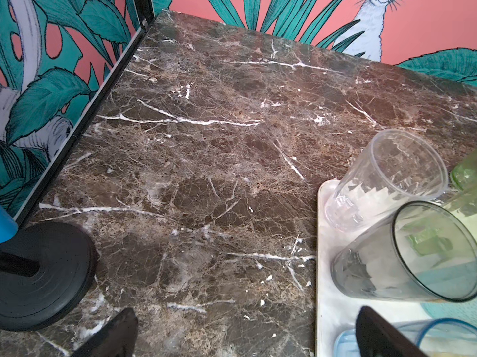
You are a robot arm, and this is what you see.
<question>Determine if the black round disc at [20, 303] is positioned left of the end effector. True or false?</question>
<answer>true</answer>
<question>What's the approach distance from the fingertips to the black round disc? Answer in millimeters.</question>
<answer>101 mm</answer>
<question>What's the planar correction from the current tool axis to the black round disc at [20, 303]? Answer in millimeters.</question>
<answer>241 mm to the left and 120 mm down</answer>
